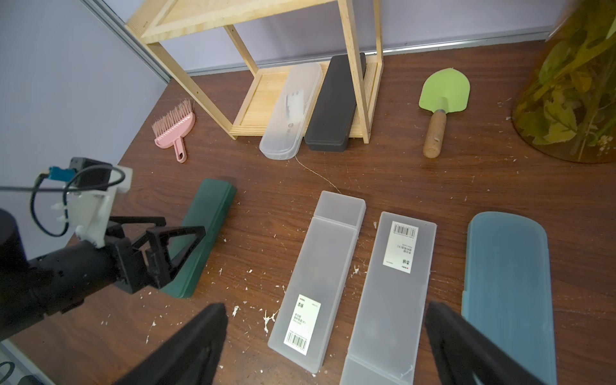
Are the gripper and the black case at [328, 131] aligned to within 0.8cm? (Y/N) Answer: N
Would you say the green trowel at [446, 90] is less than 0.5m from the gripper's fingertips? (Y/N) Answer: Y
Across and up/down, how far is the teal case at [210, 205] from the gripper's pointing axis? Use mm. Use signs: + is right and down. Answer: -208, 115
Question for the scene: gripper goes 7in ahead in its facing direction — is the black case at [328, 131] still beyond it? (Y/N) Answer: Y
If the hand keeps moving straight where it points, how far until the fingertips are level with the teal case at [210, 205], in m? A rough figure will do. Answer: 0.30
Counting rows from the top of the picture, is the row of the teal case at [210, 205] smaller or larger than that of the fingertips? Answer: smaller
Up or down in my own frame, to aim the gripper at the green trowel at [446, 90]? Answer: up
